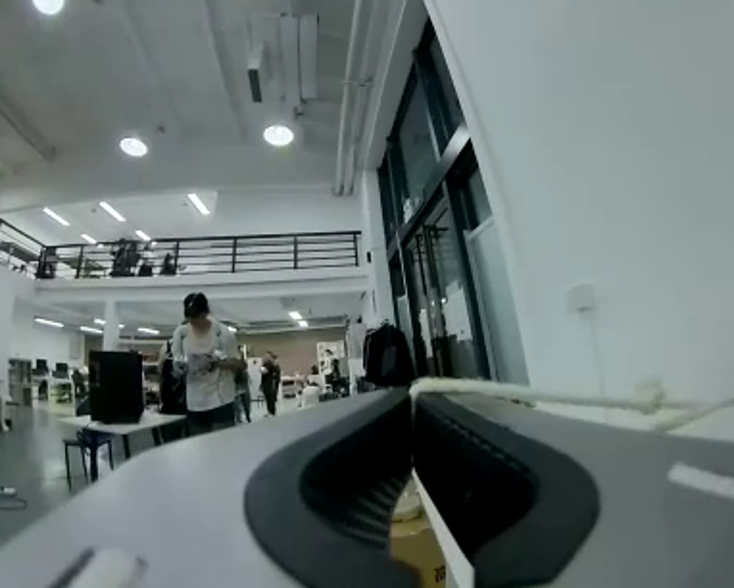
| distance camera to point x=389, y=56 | 319 cm |
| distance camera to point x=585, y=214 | 83 cm |
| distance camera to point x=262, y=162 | 628 cm |
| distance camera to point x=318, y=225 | 676 cm |
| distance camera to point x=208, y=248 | 632 cm |
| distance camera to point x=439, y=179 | 262 cm |
